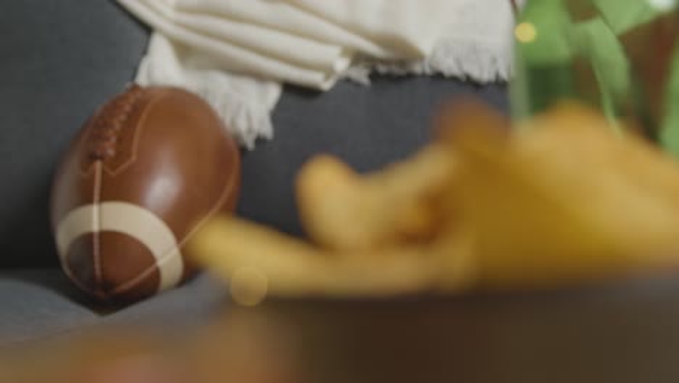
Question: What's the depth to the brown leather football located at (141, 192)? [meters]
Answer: approx. 1.35 meters

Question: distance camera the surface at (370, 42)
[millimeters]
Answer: approx. 1517 millimeters

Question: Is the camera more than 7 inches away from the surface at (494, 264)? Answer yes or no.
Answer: yes

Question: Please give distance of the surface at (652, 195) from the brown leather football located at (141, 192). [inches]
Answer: approx. 36 inches

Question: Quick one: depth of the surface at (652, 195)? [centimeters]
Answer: approx. 46 centimeters

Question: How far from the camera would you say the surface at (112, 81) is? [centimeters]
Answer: approx. 156 centimeters

